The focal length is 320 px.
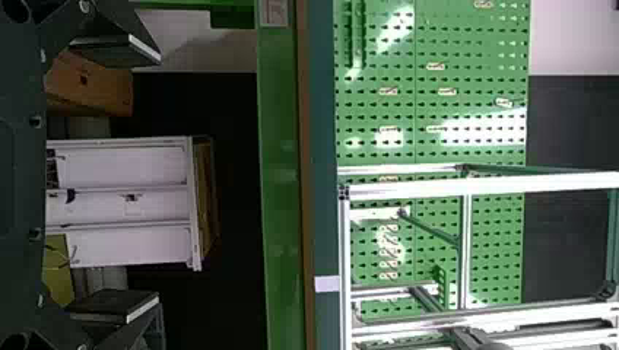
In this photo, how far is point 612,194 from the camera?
461 millimetres

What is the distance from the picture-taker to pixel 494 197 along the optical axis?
1337 millimetres

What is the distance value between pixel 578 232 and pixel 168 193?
1801 mm

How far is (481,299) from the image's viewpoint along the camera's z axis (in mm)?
1369

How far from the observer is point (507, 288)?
138.0 centimetres

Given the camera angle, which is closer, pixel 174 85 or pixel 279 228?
pixel 279 228

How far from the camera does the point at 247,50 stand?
49.29 inches

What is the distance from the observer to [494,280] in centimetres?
136.9

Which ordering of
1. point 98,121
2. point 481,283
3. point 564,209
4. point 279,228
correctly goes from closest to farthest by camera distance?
point 279,228, point 98,121, point 481,283, point 564,209

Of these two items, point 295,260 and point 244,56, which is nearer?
point 295,260

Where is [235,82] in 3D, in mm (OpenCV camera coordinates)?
(-277, -362, 1198)

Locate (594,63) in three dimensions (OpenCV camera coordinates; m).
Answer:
(1.349, -0.538, 1.475)

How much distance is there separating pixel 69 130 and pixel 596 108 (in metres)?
2.165

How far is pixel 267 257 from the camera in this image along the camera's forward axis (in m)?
0.488

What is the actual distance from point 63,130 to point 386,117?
1140 millimetres

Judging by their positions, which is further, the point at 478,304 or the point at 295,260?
the point at 478,304

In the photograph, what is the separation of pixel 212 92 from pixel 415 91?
0.796m

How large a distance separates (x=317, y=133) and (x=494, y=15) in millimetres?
1340

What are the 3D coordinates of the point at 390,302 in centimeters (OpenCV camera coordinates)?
(34.4, 52.7, 131.9)

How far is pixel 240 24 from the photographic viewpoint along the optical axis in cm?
113.8

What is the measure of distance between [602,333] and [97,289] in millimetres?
1336

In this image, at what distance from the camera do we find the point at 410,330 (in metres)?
0.427

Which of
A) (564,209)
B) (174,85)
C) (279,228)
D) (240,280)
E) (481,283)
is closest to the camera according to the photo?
(279,228)
